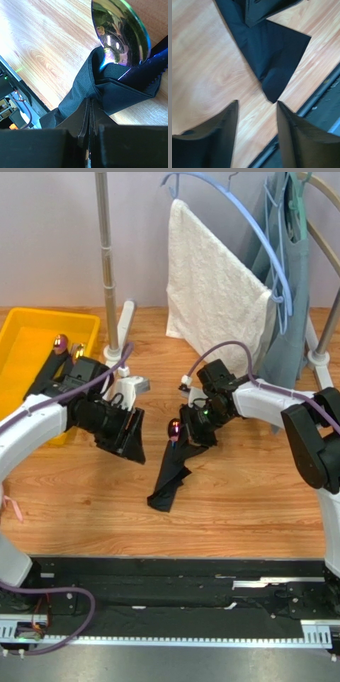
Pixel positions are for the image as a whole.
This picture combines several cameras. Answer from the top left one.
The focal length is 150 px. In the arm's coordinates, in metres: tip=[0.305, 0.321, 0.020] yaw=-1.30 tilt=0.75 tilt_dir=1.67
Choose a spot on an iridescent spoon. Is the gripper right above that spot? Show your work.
Iridescent spoon: pixel (121, 35)
Spot straight below the gripper: (96, 94)
Offset right in the image ~ 0.027 m
Offset up in the image ~ 0.078 m
Image right, in the arm's axes = (cos(yaw), sin(yaw)) = (cos(-1.30), sin(-1.30)) = (0.267, -0.964)
Image up, in the arm's axes = (-sin(yaw), cos(yaw)) = (0.964, 0.267)
Move = offset right * image right + offset up * image up = 0.027 * (0.267, -0.964) + 0.078 * (0.964, 0.267) = (0.082, -0.005) m
Target = tip + move = (0.305, 0.321) + (0.082, -0.005) = (0.387, 0.316) m
Length of the move = sqrt(0.082**2 + (-0.005)**2) = 0.082 m
Lined up (within 0.02 m)? 0.082 >= 0.02, so no
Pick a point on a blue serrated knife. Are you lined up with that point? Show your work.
Blue serrated knife: pixel (160, 59)
Spot straight below the gripper: (96, 94)
Offset right in the image ~ 0.050 m
Offset up in the image ~ 0.070 m
Image right, in the arm's axes = (cos(yaw), sin(yaw)) = (cos(-1.30), sin(-1.30)) = (0.267, -0.964)
Image up, in the arm's axes = (-sin(yaw), cos(yaw)) = (0.964, 0.267)
Move = offset right * image right + offset up * image up = 0.050 * (0.267, -0.964) + 0.070 * (0.964, 0.267) = (0.081, -0.030) m
Target = tip + move = (0.305, 0.321) + (0.081, -0.030) = (0.386, 0.291) m
Length of the move = sqrt(0.081**2 + (-0.030)**2) = 0.086 m
Lined up (within 0.02 m)? 0.086 >= 0.02, so no
